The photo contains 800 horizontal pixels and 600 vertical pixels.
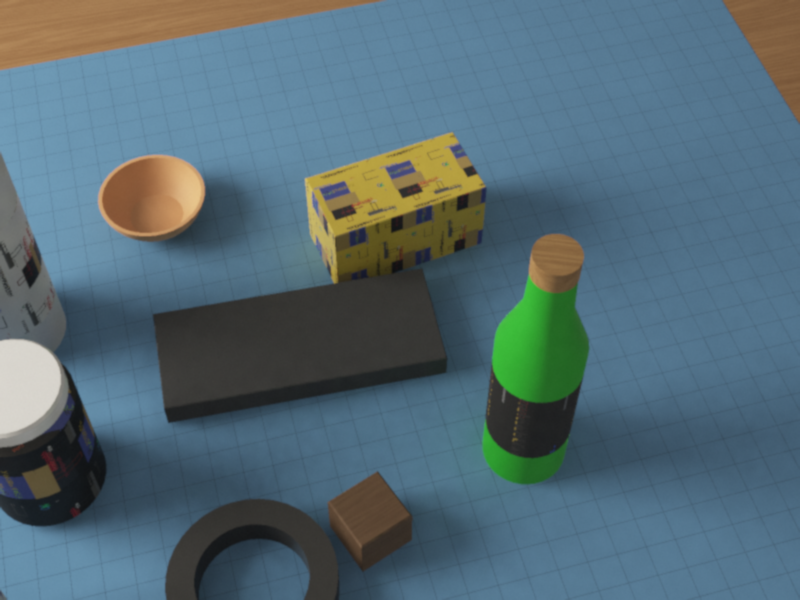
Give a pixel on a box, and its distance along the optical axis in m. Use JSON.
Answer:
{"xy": [297, 345], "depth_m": 0.911}

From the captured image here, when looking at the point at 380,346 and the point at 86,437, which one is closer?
the point at 86,437

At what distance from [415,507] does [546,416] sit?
0.13 metres

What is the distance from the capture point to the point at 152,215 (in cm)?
100.6

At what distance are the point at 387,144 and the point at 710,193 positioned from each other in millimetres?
277

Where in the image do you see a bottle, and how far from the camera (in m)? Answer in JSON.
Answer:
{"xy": [537, 368], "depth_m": 0.751}

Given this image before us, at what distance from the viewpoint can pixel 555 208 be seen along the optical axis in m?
1.02

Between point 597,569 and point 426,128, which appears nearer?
point 597,569

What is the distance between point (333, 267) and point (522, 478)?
0.734ft

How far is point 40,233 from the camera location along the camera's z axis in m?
1.00

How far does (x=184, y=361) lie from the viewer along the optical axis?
0.90 m

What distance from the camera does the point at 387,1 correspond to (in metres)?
1.16

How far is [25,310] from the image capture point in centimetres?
87.8

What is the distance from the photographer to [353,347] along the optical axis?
0.91 m

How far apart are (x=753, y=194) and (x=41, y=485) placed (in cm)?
61.5

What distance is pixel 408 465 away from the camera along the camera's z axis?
878 mm

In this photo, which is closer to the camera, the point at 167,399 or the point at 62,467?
the point at 62,467

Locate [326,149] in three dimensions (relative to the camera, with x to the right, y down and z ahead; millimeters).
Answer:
(-64, -130, 1054)

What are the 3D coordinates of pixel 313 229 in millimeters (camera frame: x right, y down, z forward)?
(-69, -57, 979)
